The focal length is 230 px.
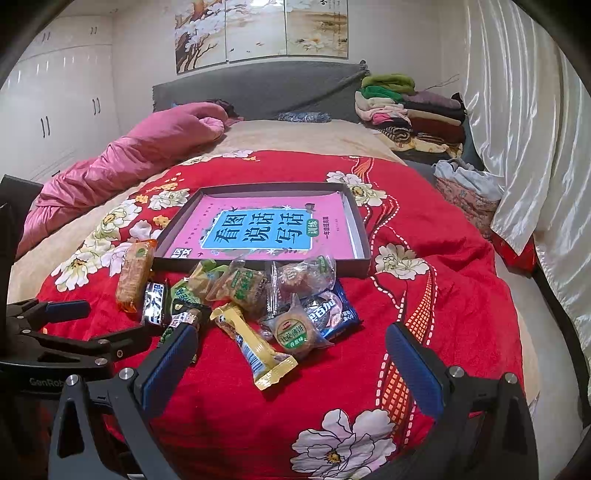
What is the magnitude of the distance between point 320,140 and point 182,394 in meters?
1.040

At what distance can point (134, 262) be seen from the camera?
238 millimetres

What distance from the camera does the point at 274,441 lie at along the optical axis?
150 mm

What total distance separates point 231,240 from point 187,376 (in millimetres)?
212

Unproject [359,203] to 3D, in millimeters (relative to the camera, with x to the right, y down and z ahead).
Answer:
(127, -104, 412)

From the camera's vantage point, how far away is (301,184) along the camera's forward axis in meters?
0.430

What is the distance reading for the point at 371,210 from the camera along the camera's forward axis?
386 mm

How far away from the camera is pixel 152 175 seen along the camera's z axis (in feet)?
2.304

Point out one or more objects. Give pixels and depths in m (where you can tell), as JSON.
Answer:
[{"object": "pink duvet", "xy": [140, 155], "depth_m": 0.638}, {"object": "white curtain", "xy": [536, 147]}, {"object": "round cookie", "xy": [296, 333], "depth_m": 0.187}, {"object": "yellow bar", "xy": [254, 345], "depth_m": 0.186}]

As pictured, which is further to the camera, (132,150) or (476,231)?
(132,150)

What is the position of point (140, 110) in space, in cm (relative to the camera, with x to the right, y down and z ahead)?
(-177.3, -171.3, 175.2)

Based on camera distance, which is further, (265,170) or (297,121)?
(297,121)

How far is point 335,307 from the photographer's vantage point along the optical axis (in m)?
0.217

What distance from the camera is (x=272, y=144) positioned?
0.875 metres

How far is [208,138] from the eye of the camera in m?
0.907

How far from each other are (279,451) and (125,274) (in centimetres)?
26.5

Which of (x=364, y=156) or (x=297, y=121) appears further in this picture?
(x=297, y=121)

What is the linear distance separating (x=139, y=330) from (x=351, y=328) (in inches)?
7.44
